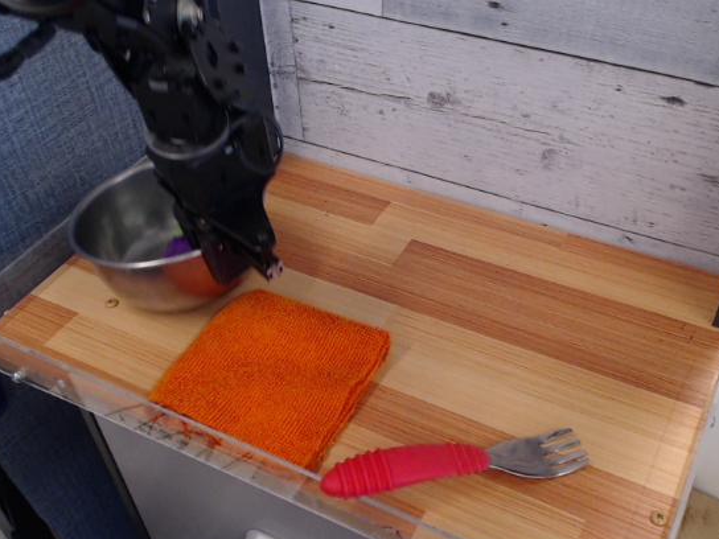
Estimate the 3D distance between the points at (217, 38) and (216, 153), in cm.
5.4
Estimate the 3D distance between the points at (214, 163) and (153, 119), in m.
0.04
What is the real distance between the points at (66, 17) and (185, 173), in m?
0.11
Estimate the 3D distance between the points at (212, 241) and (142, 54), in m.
0.10
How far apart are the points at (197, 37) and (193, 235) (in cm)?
14.4
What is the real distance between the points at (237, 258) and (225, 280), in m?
0.01
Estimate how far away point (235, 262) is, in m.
0.46
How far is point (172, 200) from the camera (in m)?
0.43
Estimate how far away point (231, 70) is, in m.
0.37
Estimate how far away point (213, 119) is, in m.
0.37
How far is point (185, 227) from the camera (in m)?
0.44
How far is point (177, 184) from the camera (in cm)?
40.8
